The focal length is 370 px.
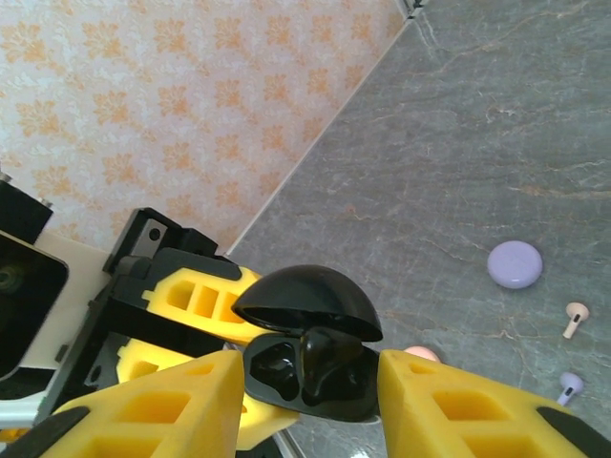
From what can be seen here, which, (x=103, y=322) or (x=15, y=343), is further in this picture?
(x=103, y=322)

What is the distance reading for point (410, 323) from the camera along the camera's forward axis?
1.376 ft

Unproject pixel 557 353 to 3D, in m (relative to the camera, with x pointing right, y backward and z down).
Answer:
(0.219, -0.327, 0.113)

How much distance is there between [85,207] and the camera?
0.600m

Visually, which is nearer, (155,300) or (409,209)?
(155,300)

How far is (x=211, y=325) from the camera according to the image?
132 millimetres

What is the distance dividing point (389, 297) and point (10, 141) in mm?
557

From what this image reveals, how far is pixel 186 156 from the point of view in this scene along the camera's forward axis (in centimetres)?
65.9

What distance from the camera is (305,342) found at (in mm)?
100

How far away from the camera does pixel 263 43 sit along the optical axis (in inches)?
25.72

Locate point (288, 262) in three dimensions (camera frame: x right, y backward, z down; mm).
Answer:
(-32, -585, 58)

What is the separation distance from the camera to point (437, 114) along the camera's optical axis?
21.57 inches

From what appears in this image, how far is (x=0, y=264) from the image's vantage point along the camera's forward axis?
113 millimetres

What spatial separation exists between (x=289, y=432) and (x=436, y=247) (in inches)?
11.23

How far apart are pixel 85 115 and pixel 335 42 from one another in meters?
0.466

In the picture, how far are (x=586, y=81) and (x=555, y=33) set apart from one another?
10.6 centimetres

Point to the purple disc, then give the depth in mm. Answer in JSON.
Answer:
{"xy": [515, 264], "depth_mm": 365}

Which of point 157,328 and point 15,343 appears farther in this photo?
point 157,328

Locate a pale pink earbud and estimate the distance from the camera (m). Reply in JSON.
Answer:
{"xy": [575, 318], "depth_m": 0.322}
